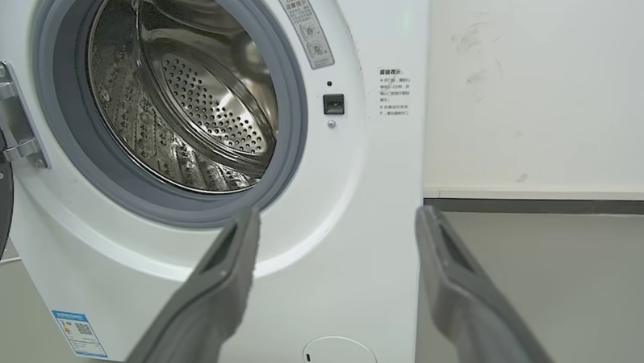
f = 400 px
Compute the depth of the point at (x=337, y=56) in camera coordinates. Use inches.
Roughly 16.3 inches.
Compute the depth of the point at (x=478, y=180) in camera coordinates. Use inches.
Roughly 41.5 inches.
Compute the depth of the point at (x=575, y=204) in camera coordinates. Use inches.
Roughly 40.6 inches.
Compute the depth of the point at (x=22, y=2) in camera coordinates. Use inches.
Roughly 17.8 inches.
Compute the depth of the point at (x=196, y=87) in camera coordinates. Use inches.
Roughly 34.0 inches.
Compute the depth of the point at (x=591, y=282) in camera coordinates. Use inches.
Roughly 32.4 inches.
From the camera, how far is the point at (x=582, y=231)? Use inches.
Roughly 38.8 inches.
